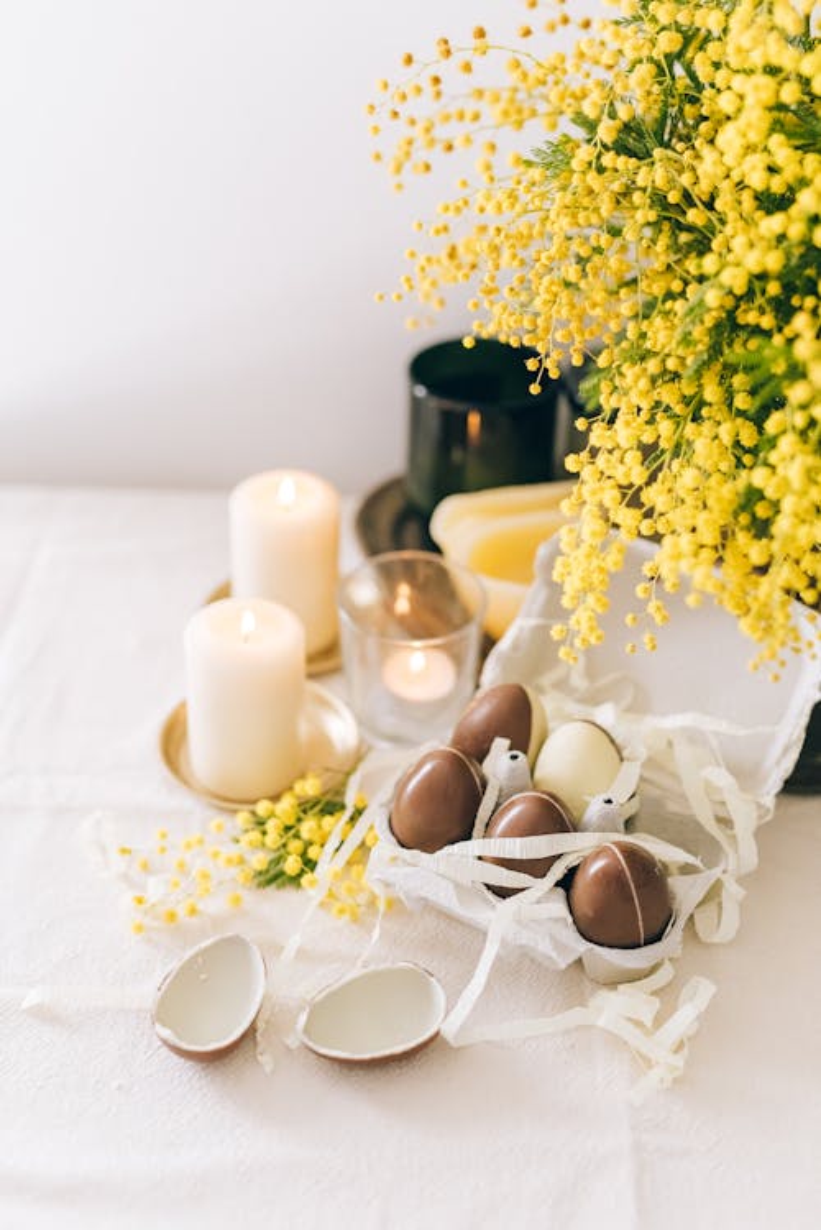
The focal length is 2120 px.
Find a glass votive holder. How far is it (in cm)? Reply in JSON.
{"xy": [409, 644], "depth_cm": 90.9}
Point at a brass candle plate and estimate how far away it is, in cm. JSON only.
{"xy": [316, 743], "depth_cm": 93.2}
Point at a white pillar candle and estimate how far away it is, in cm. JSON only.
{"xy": [245, 697], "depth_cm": 87.1}
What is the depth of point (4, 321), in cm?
103.9
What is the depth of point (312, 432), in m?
1.08
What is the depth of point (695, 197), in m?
0.75
